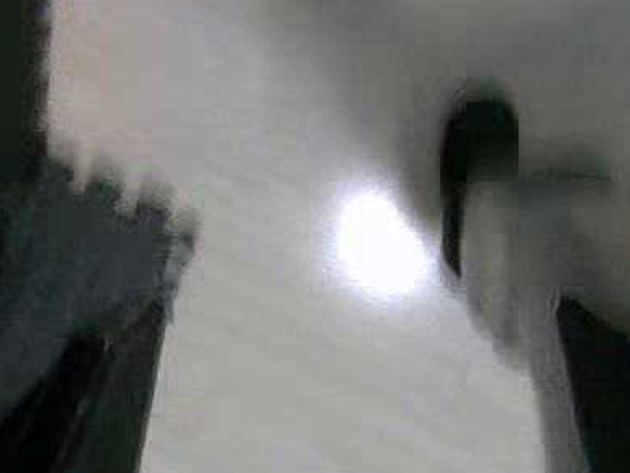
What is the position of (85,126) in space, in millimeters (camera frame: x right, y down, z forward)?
(-233, -112, 672)

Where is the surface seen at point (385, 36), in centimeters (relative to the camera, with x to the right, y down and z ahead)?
(6.7, -19.1, 62.9)

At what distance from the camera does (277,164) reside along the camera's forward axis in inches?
26.45

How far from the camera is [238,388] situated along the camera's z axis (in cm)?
73.7

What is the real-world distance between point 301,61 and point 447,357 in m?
0.341

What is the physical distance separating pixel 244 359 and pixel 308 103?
282 mm

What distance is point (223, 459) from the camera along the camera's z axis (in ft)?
2.497

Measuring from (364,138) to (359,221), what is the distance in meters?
0.084

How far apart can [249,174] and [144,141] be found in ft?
0.364

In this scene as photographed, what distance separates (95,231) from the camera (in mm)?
638

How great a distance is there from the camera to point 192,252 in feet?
2.297

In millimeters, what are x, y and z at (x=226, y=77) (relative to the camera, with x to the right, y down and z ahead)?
(-87, -156, 648)

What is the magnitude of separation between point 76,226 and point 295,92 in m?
0.250

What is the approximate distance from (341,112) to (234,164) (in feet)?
0.393

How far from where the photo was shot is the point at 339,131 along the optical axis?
658mm

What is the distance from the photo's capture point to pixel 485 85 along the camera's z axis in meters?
0.626

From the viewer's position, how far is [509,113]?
2.047 feet

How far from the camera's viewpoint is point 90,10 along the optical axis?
0.650 metres
